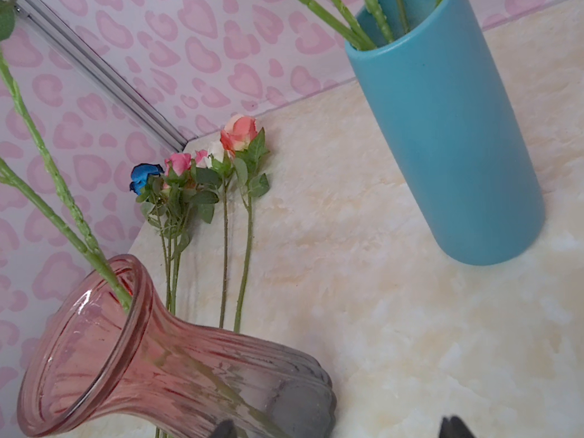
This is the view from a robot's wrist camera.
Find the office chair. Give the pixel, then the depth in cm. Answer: I can't see the office chair here.
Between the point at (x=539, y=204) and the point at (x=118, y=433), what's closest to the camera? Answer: the point at (x=539, y=204)
